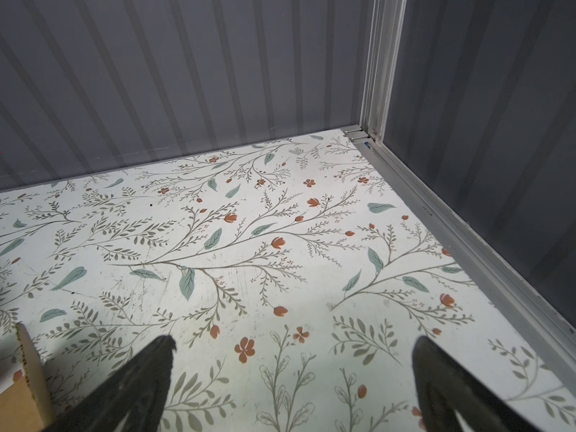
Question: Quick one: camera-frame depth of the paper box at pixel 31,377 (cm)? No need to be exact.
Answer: About 16 cm.

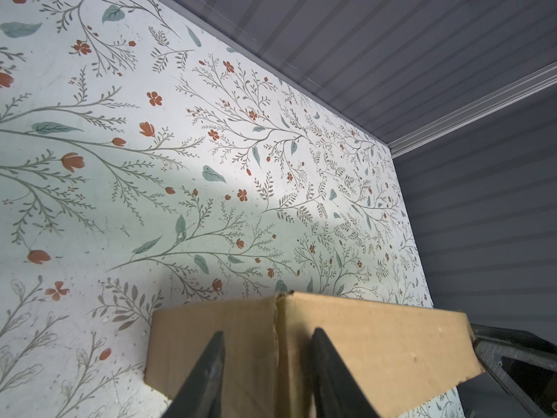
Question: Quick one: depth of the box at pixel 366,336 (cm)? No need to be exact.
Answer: About 12 cm.

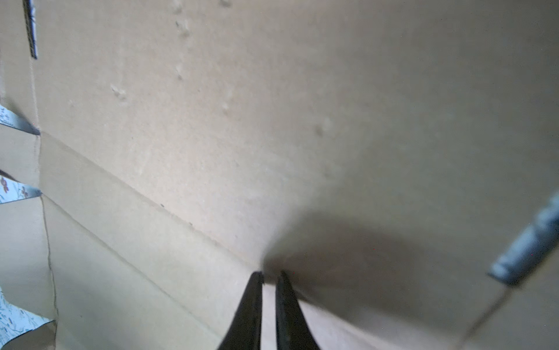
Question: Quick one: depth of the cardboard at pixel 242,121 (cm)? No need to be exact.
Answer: About 9 cm.

